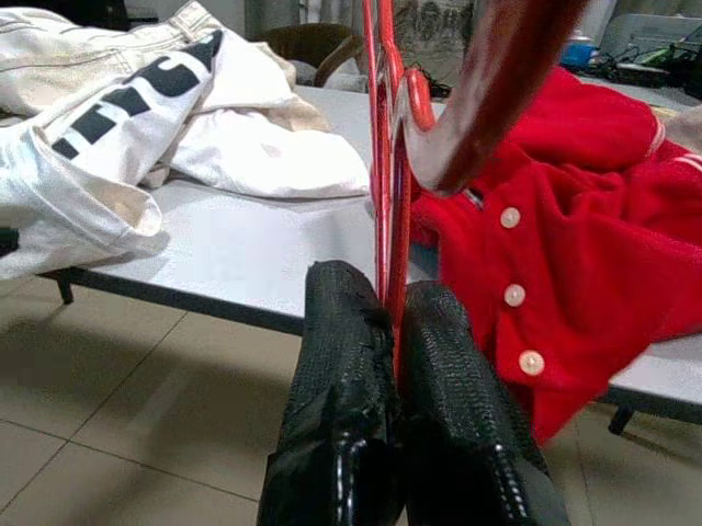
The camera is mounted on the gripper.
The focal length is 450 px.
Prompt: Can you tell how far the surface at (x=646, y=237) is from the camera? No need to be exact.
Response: approximately 209 millimetres

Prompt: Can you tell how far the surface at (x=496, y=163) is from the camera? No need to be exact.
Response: approximately 275 millimetres

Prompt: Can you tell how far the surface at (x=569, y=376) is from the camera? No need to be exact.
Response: approximately 210 millimetres

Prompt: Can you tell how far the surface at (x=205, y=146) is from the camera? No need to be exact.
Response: approximately 408 millimetres

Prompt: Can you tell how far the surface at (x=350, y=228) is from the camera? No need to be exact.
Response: approximately 368 millimetres

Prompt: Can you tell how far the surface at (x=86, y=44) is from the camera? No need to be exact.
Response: approximately 483 millimetres

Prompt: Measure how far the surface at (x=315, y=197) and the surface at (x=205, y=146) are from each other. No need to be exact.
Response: approximately 112 millimetres

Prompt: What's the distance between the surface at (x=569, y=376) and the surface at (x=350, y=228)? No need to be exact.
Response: approximately 206 millimetres

